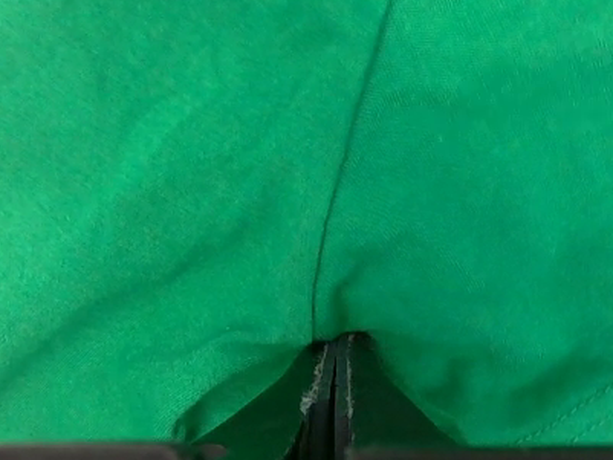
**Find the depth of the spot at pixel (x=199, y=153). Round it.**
The estimated depth of the spot at pixel (x=199, y=153) from the camera is 13 cm.

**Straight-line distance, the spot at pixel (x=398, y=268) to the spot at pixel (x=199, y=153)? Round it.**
From the spot at pixel (x=398, y=268) to the spot at pixel (x=199, y=153) it is 5 cm.

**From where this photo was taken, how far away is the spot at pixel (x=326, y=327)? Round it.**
The depth of the spot at pixel (x=326, y=327) is 13 cm.

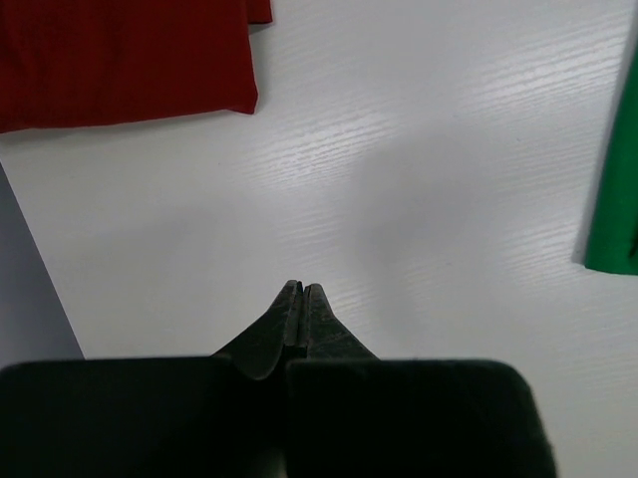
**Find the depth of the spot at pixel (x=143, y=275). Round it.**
The estimated depth of the spot at pixel (x=143, y=275) from the camera is 28 cm.

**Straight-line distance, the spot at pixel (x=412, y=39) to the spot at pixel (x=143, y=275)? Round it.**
From the spot at pixel (x=412, y=39) to the spot at pixel (x=143, y=275) it is 24 cm.

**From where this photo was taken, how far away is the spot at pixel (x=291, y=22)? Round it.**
The depth of the spot at pixel (x=291, y=22) is 23 cm.

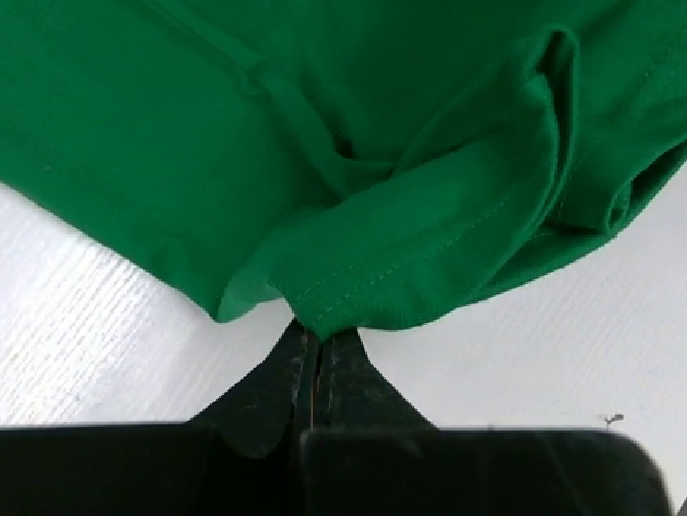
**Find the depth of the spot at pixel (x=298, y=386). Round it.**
The estimated depth of the spot at pixel (x=298, y=386) from the camera is 9 cm.

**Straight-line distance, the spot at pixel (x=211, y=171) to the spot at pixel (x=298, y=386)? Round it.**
From the spot at pixel (x=211, y=171) to the spot at pixel (x=298, y=386) it is 17 cm.

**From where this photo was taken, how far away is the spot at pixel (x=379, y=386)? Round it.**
The depth of the spot at pixel (x=379, y=386) is 9 cm.

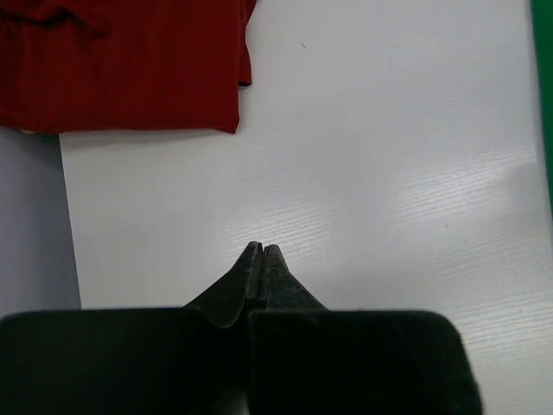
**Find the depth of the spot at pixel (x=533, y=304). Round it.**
The estimated depth of the spot at pixel (x=533, y=304) from the camera is 29 cm.

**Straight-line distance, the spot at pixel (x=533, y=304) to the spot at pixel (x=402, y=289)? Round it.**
From the spot at pixel (x=533, y=304) to the spot at pixel (x=402, y=289) it is 11 cm.

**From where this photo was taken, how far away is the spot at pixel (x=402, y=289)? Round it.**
The depth of the spot at pixel (x=402, y=289) is 30 cm.

